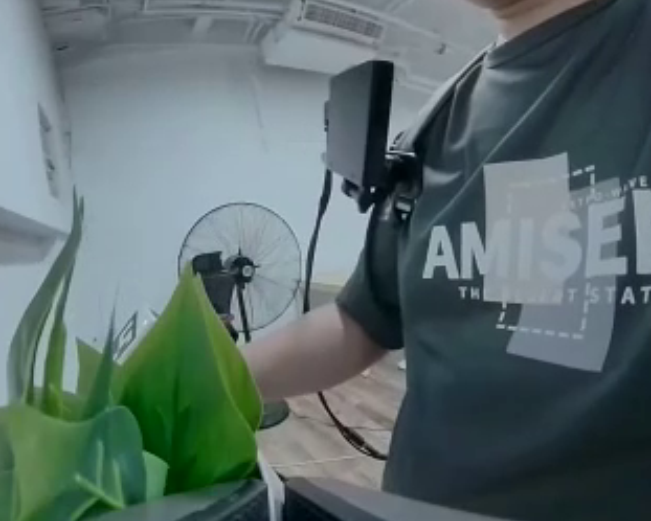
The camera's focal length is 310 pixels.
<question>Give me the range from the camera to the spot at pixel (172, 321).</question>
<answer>about 10 centimeters</answer>
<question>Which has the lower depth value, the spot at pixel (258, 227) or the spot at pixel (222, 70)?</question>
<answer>the spot at pixel (258, 227)</answer>
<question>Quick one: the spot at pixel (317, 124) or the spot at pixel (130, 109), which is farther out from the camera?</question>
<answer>the spot at pixel (317, 124)</answer>
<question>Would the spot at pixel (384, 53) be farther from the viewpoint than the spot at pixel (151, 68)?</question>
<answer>yes</answer>
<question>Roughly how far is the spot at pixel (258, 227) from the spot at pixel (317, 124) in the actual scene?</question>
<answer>about 165 centimeters</answer>
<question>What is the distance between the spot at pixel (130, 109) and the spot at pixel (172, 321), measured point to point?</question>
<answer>about 295 centimeters</answer>
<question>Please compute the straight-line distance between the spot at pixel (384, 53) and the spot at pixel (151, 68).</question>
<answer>about 211 centimeters</answer>
